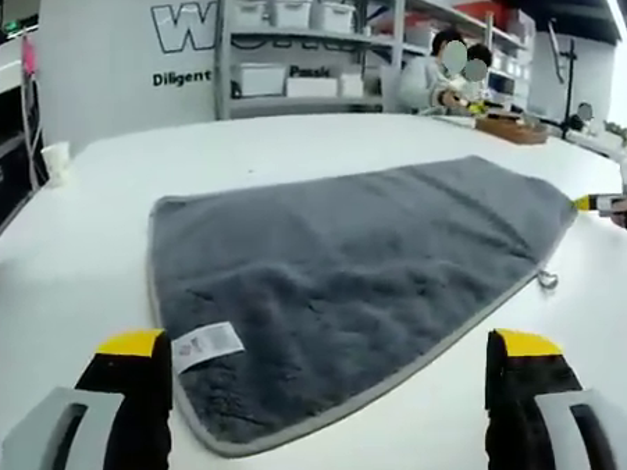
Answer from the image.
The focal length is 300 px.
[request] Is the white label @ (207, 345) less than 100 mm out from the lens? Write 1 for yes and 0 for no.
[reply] 0
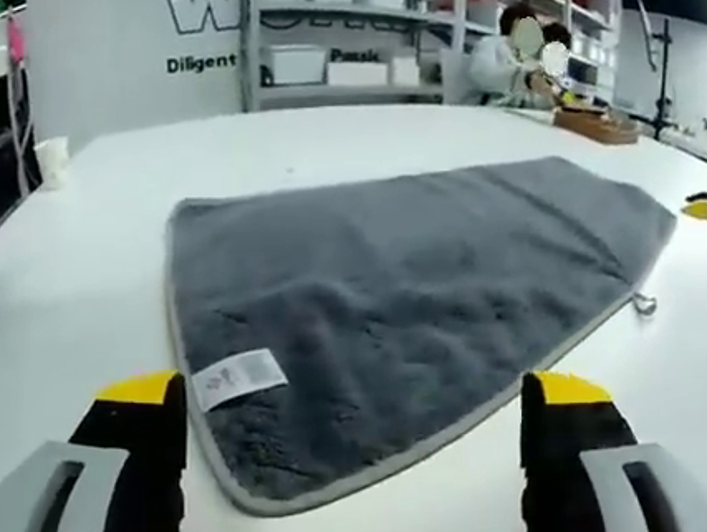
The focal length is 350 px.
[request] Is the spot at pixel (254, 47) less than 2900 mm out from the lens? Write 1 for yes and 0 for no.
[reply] 1
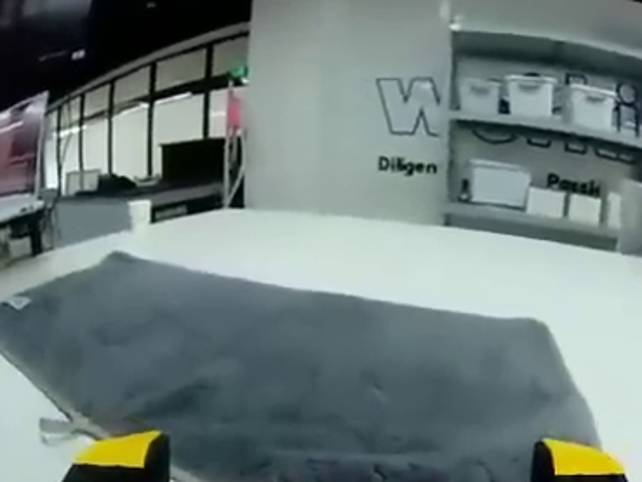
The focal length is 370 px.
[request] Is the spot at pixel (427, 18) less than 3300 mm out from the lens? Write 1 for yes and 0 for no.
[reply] 1
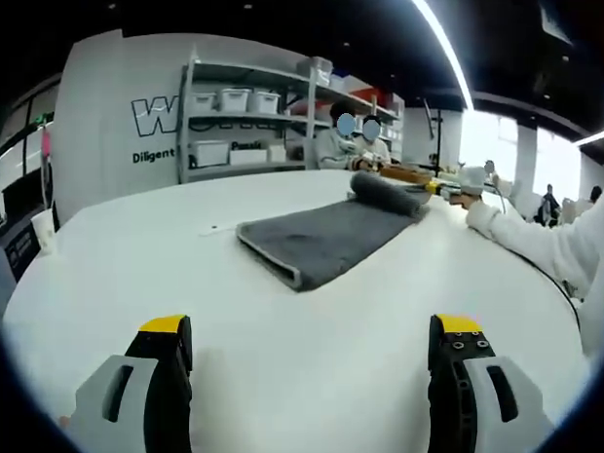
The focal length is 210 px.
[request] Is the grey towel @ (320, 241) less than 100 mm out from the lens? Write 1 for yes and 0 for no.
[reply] 0
